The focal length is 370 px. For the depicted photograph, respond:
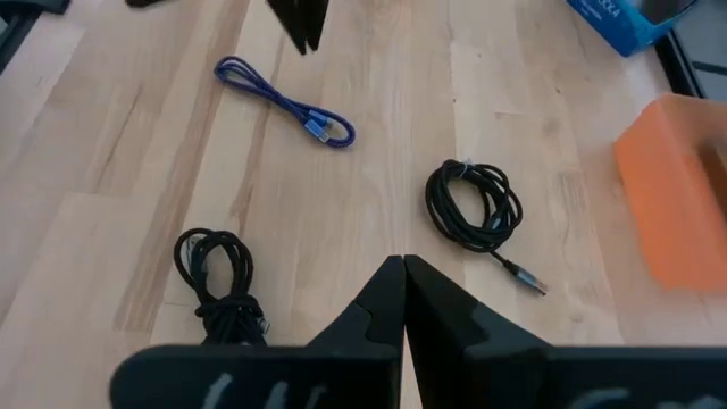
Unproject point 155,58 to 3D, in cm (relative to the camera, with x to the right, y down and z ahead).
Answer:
(-20.3, -14.2, 35.2)

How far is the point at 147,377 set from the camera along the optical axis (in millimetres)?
35

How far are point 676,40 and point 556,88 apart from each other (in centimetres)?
21.4

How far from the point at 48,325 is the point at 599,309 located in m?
0.422

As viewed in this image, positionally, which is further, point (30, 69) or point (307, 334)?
point (30, 69)

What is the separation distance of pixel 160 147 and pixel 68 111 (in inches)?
3.35

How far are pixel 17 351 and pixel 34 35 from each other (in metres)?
0.286

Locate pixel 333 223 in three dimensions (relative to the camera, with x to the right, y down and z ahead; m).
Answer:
(-0.027, 0.014, 0.311)

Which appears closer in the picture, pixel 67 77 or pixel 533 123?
pixel 67 77

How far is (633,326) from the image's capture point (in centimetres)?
31.6

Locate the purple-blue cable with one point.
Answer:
(285, 105)

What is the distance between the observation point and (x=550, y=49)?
1.510ft

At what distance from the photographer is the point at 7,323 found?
24.1 centimetres

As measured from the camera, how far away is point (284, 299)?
10.91 inches

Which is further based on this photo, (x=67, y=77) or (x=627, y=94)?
(x=627, y=94)

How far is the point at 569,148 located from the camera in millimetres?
393

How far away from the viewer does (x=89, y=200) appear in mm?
284

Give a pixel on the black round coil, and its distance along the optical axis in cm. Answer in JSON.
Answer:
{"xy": [471, 205], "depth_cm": 34.1}

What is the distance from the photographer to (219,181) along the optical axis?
12.18 inches
